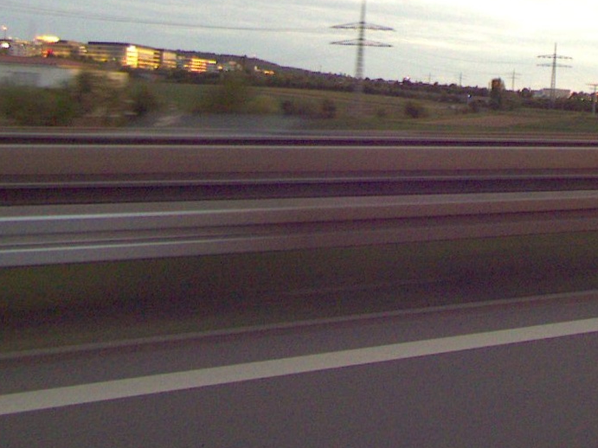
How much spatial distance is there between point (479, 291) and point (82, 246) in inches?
122

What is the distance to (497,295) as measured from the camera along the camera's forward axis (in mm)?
6784

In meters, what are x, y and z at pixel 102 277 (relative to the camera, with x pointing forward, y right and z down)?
(7.45, -1.58, 0.40)

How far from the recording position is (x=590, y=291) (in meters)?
6.95

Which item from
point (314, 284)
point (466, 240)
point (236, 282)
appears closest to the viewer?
point (314, 284)

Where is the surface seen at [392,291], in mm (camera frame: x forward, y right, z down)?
(6908, 765, 524)

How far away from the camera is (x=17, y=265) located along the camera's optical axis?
5.74 m

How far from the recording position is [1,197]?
8.62 metres

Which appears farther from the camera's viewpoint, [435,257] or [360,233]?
[435,257]

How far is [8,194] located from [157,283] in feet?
8.98

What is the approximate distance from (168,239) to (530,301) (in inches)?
112

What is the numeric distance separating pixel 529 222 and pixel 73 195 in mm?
4480

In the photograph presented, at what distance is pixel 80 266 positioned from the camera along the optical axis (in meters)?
6.55

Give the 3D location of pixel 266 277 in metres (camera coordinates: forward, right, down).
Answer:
(6.90, -0.23, 0.39)

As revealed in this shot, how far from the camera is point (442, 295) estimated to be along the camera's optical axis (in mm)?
6787

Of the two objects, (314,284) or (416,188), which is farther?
(416,188)

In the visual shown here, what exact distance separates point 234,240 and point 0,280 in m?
2.17

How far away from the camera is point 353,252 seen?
6.36 meters

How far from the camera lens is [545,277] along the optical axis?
23.4 ft

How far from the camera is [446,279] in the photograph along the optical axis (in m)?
7.24

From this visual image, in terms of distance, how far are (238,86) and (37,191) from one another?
39.2 m

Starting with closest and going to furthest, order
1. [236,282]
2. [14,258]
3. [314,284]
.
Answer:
1. [14,258]
2. [314,284]
3. [236,282]

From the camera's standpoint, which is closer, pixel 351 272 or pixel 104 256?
pixel 104 256
